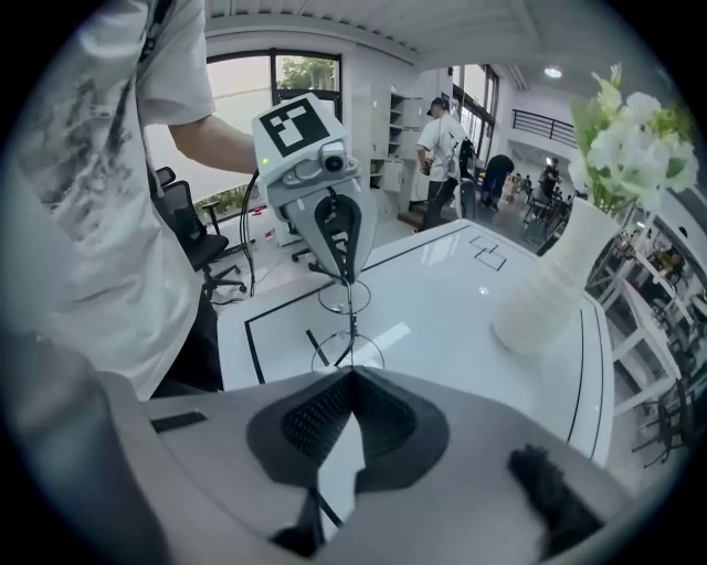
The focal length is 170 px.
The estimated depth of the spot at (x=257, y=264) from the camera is 1.73 m.
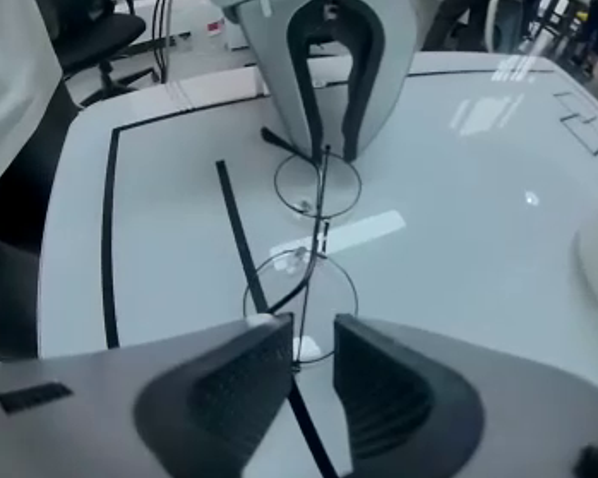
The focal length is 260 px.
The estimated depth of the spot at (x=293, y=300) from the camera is 0.14 m.
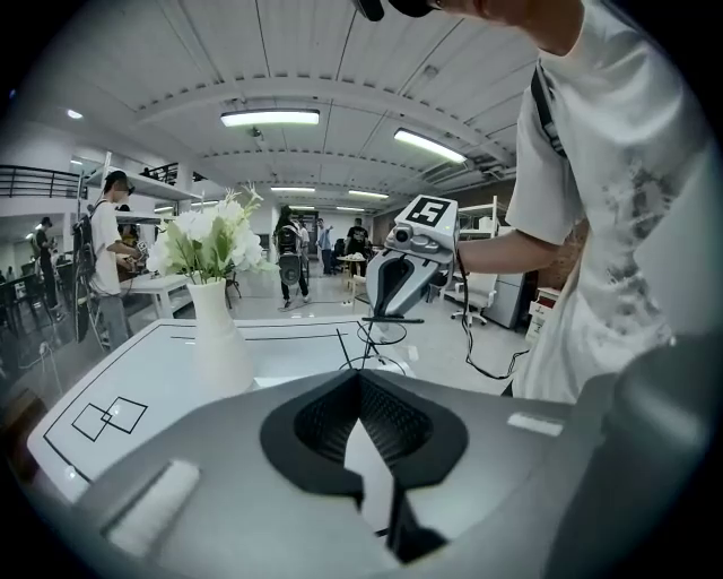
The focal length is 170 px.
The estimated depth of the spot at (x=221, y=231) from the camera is 0.18 m.
